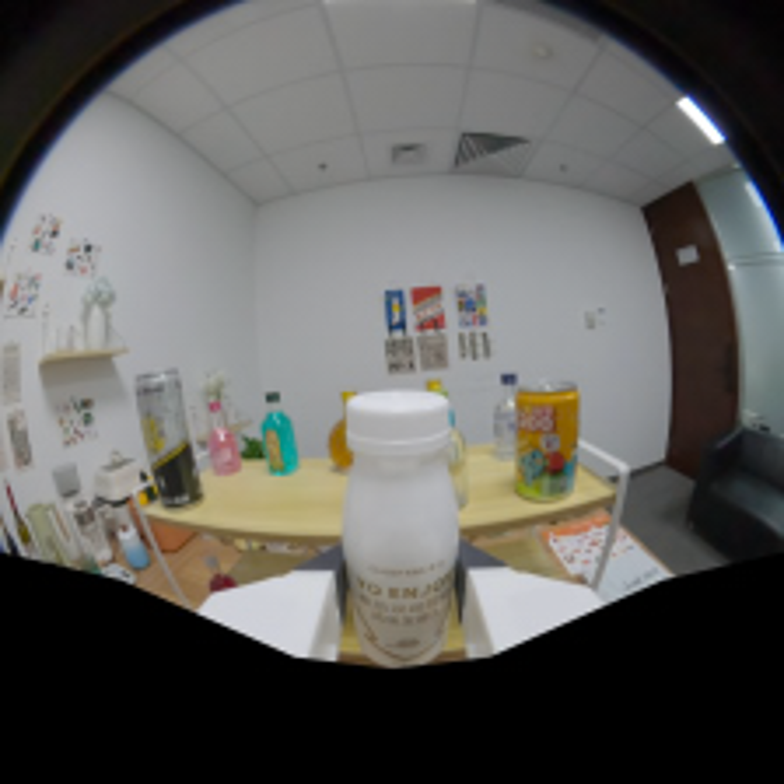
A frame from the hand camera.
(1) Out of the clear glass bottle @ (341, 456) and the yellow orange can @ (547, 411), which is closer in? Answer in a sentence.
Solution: The yellow orange can is closer.
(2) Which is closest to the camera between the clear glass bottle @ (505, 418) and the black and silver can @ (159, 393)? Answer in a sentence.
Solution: The black and silver can is closer.
